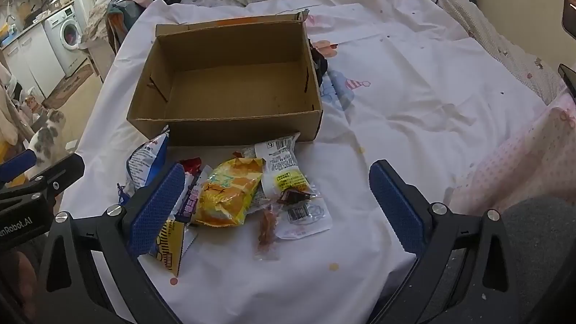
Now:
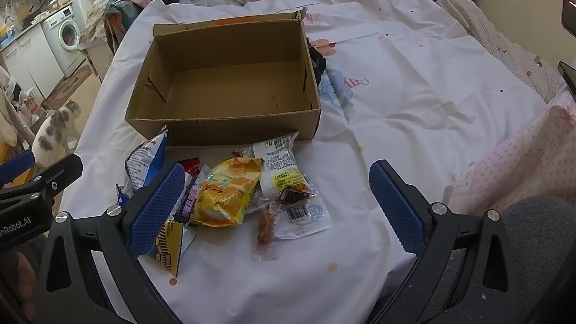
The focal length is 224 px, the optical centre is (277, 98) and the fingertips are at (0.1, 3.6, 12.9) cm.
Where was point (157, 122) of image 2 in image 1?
[159, 122]
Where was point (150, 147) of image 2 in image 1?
[152, 147]
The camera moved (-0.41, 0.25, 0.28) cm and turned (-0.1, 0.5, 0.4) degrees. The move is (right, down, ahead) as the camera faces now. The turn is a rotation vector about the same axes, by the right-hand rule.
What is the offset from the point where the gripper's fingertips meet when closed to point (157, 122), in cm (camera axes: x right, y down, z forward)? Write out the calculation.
Match in image 1: (159, 122)
Lens distortion: too large to triangulate
Depth by eye ≈ 27.2 cm
Right of the camera ≈ -16.2 cm
Down from the camera ≈ 3.3 cm
From the fingertips = (right, down, depth) - fingertips = (-16.2, 3.3, 27.2) - (0.1, 3.6, 12.9) = (-16.3, -0.3, 14.3) cm
Would closing now pinch that exact spot? no
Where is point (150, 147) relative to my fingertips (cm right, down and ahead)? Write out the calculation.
Match in image 1: (152, 147)
Lens distortion: too large to triangulate
Depth by eye ≈ 25.5 cm
Right of the camera ≈ -16.6 cm
Down from the camera ≈ 6.4 cm
From the fingertips = (right, down, depth) - fingertips = (-16.6, 6.4, 25.5) - (0.1, 3.6, 12.9) = (-16.7, 2.8, 12.6) cm
Would closing now pinch that exact spot? no
